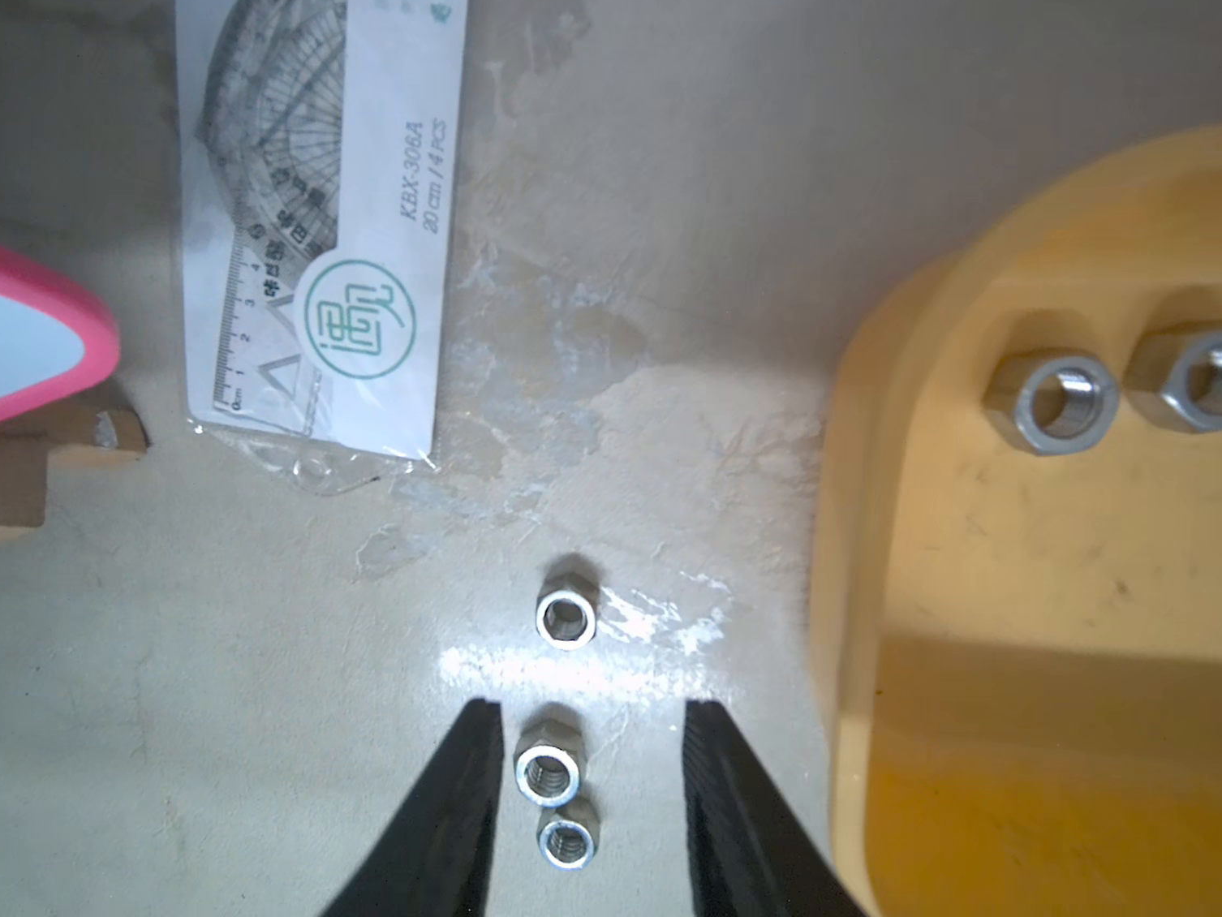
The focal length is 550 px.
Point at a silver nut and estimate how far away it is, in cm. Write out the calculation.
Pixel: (1053, 398)
Edge pixels: (1050, 350), (1050, 455)
Size in the image = 455 − 350 = 105 px
True size ≈ 2.5 cm
Distance from the camera = focal length × true size / size in the image = 550 × 2.5 / 105 = 13.1 cm
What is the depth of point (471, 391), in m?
0.17
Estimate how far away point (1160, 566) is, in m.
0.15
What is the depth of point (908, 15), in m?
0.14
